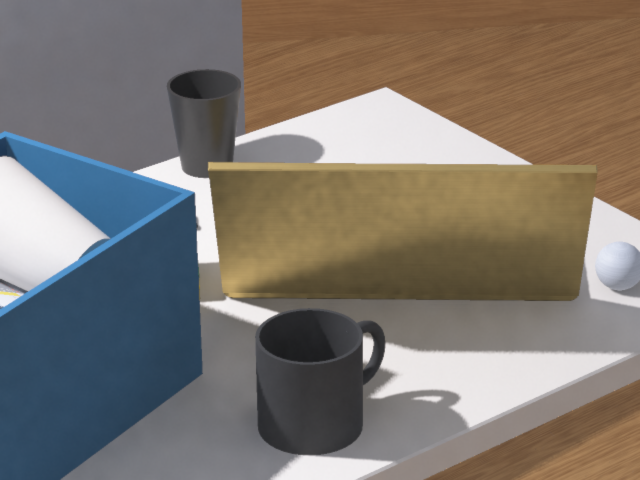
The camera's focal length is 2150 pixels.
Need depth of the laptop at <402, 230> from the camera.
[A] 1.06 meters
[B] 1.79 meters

[B]

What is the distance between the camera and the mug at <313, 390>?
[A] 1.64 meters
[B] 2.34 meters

[A]

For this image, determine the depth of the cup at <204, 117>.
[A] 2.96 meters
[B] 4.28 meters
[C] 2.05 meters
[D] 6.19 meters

[C]

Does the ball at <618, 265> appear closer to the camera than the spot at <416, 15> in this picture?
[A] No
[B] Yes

[B]

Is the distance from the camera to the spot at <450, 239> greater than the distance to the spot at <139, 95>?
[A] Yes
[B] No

[B]

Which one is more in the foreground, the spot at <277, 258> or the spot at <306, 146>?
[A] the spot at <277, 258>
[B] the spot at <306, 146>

[A]

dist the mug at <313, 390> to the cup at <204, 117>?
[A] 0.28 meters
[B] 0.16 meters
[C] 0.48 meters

[C]

